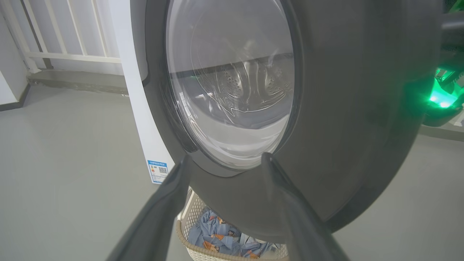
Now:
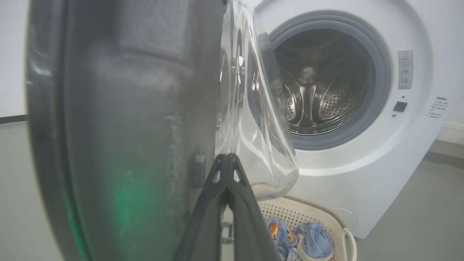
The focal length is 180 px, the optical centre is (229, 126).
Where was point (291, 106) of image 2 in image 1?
[238, 83]
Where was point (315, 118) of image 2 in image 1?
[262, 94]
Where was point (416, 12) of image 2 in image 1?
out of view
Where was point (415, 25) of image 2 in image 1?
out of view
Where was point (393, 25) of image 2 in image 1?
out of view
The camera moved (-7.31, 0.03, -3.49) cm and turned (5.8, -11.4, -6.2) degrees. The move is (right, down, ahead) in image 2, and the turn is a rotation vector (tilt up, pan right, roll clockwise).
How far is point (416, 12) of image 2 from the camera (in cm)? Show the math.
Same point in image 1: out of view, so can't triangulate
Depth ≈ 29.9 cm
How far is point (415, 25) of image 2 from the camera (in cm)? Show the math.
Same point in image 1: out of view, so can't triangulate
Depth ≈ 31.2 cm
